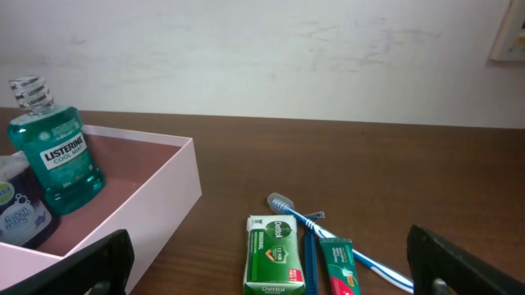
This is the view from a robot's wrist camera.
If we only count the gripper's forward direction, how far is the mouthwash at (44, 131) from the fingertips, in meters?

0.209

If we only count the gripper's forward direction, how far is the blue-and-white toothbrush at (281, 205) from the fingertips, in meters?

0.199

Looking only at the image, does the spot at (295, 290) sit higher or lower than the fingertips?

lower

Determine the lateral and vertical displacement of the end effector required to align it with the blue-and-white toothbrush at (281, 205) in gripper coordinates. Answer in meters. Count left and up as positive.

-0.025, -0.133

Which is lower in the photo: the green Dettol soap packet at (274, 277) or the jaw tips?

the green Dettol soap packet at (274, 277)

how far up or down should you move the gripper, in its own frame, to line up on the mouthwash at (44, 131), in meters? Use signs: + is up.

-0.039

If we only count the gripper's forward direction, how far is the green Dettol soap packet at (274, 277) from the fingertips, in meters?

0.095

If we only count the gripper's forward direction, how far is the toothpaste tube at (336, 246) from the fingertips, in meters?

0.140

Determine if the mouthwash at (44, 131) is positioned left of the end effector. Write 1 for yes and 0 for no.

1

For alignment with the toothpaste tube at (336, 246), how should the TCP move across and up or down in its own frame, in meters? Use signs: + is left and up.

-0.080, -0.141

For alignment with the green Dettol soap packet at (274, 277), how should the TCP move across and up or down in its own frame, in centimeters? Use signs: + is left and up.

-1.2, -13.3

